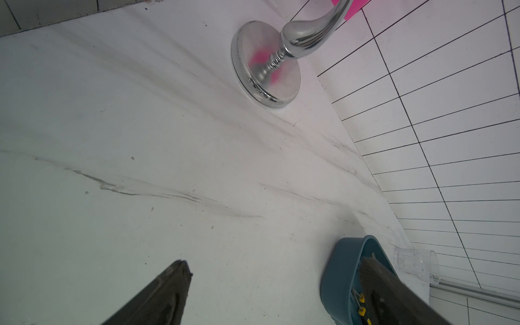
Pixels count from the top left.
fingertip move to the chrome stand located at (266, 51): Left: 0.001 m, up: 0.108 m and forward: 0.323 m
